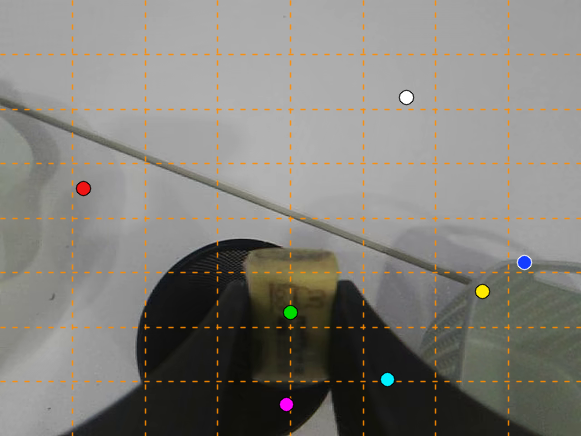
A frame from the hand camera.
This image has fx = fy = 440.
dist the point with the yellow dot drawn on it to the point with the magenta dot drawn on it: 14.2cm
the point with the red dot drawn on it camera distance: 31.2cm
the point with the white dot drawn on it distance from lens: 40.7cm
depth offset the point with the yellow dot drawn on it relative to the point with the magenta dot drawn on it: 8.0cm
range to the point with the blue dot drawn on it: 23.5cm
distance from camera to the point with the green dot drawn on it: 10.7cm
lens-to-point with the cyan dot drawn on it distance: 7.4cm
